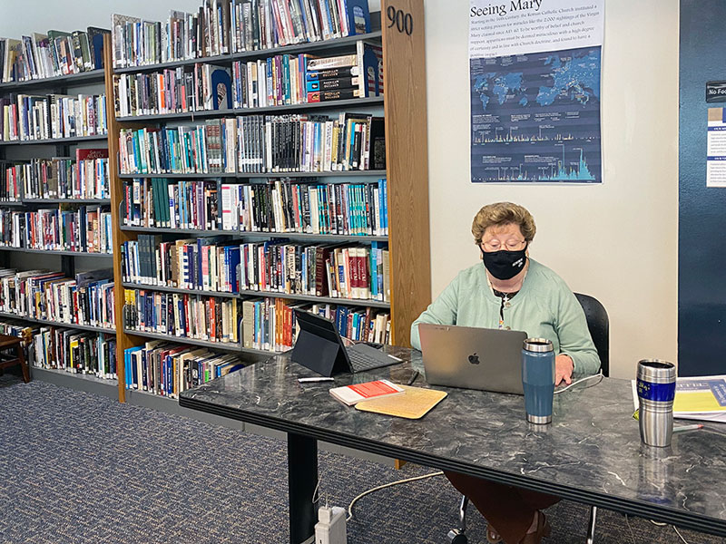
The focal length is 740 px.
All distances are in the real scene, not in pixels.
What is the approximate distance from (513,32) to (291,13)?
1.09 m

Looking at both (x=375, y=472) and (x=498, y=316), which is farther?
(x=375, y=472)

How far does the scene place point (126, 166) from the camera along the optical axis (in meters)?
4.45

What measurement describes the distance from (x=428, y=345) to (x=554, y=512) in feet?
4.11

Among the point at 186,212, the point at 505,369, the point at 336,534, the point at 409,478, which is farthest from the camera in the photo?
the point at 186,212

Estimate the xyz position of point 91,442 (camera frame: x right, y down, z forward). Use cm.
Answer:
(-143, 90, 392)

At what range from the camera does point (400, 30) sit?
3.42 metres

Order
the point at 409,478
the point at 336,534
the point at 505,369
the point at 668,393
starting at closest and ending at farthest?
the point at 668,393 < the point at 505,369 < the point at 336,534 < the point at 409,478

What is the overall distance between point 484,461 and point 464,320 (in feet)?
3.55

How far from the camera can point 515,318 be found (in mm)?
2602

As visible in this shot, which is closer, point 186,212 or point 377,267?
point 377,267

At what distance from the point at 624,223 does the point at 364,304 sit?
1259 millimetres

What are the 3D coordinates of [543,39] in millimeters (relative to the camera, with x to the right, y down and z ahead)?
(796, -1028, 3285)

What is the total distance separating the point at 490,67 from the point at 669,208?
102 centimetres

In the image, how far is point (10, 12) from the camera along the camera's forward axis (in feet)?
17.9

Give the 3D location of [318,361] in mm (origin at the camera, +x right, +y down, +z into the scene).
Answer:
(-141, 287, 2391)

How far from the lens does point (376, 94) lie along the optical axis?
11.6ft

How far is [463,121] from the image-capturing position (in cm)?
356

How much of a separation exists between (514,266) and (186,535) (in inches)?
64.6

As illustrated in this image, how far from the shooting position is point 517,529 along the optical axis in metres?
2.21

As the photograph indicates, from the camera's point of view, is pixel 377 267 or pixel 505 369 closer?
pixel 505 369

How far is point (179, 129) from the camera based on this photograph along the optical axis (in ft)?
13.8

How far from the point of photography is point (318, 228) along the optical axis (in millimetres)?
3737
